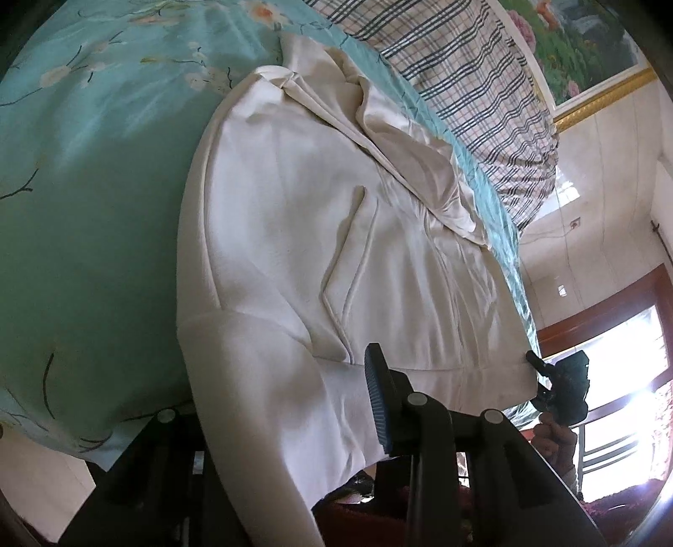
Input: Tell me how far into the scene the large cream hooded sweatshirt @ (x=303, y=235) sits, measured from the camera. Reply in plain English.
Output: The large cream hooded sweatshirt @ (x=303, y=235) is at a depth of 154 mm.
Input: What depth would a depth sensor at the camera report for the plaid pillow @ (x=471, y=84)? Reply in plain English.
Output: Looking through the camera, the plaid pillow @ (x=471, y=84) is about 482 mm away.
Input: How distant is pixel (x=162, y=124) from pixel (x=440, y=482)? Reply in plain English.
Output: The real-world distance between pixel (x=440, y=482) and pixel (x=162, y=124) is approximately 205 mm.
